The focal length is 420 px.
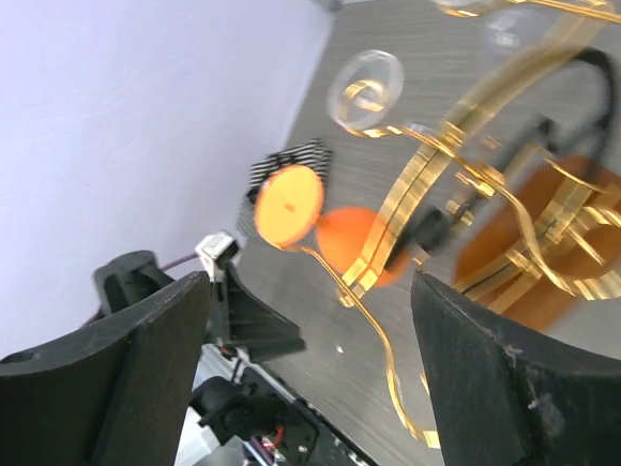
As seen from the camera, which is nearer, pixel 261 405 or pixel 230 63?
pixel 261 405

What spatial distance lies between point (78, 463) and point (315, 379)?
62.6 cm

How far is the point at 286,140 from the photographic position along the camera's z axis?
0.867 metres

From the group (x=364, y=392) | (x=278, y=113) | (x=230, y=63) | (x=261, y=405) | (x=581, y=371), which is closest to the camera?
(x=581, y=371)

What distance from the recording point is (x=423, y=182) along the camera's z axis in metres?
0.284

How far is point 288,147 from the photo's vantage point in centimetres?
85.6

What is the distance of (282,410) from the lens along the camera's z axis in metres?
0.679

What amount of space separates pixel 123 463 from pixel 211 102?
2.592ft

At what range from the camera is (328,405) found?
637 mm

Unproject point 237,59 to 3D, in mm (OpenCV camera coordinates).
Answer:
(-141, -334, 806)

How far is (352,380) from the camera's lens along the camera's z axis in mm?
619

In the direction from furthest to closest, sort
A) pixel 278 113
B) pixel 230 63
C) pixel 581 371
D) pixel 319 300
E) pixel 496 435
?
pixel 278 113, pixel 230 63, pixel 319 300, pixel 496 435, pixel 581 371

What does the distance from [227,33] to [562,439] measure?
2.774 ft

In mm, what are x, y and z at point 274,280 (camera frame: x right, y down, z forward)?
(-67, 88, 787)

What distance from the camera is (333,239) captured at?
42.7 cm

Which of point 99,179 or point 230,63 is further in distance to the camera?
point 230,63

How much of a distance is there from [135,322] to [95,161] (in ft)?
2.311

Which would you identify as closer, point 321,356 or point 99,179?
point 321,356

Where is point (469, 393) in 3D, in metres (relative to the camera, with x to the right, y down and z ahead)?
(0.036, 0.036, 0.095)

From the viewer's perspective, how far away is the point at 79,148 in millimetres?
685

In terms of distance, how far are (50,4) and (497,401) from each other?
76.0cm

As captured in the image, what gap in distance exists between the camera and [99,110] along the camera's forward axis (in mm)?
686

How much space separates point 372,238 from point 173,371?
22.2 centimetres
